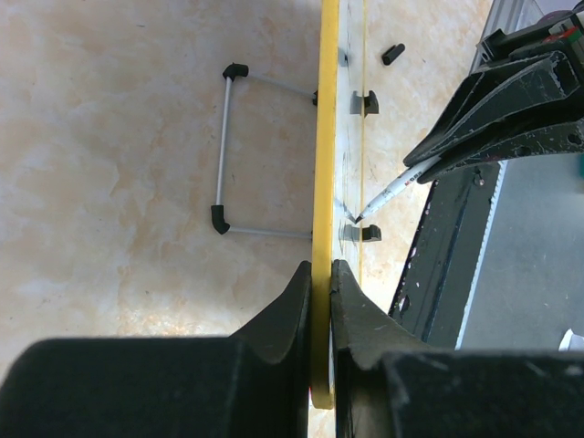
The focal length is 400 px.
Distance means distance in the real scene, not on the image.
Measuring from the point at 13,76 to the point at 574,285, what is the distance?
2.749ft

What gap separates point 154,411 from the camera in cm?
3.1

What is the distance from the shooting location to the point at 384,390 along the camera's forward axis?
0.103 feet

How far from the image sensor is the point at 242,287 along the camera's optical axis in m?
0.355

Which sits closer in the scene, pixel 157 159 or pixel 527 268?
pixel 157 159

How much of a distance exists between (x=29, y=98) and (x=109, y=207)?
0.301 feet

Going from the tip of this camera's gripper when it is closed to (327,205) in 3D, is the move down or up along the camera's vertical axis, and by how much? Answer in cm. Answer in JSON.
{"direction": "up", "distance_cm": 2.3}

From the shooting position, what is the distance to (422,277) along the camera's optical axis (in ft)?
1.562

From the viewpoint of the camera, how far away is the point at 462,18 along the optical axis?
0.585 meters

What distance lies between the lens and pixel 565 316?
648mm

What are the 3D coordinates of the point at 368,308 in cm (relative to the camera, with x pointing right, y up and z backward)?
(1.9, -2.2, -9.5)

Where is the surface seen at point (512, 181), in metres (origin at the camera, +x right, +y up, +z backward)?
(0.353, 0.061, -0.602)

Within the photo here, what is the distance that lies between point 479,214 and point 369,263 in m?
0.221

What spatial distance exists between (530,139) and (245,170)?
0.236 meters

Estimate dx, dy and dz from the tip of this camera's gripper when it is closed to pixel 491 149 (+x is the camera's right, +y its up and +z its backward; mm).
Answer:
(114, 63, -90)

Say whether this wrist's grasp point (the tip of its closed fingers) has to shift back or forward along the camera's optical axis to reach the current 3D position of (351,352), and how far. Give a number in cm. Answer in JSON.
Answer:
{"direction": "back", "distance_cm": 8.2}

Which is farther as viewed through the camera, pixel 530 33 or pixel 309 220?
pixel 309 220

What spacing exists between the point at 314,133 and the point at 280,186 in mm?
73

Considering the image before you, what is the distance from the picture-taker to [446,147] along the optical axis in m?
0.255

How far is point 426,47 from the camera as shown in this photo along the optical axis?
1.745 feet

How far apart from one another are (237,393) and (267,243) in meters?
0.341

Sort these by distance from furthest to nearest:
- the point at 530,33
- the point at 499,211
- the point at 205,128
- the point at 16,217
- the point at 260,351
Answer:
the point at 499,211
the point at 205,128
the point at 16,217
the point at 530,33
the point at 260,351

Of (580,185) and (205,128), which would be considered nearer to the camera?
(205,128)

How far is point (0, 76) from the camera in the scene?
0.284m

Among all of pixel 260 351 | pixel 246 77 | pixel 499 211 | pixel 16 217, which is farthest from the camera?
pixel 499 211

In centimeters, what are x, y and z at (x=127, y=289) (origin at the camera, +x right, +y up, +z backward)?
(-12.4, -5.4, -30.9)

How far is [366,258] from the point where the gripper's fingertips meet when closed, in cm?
29.6
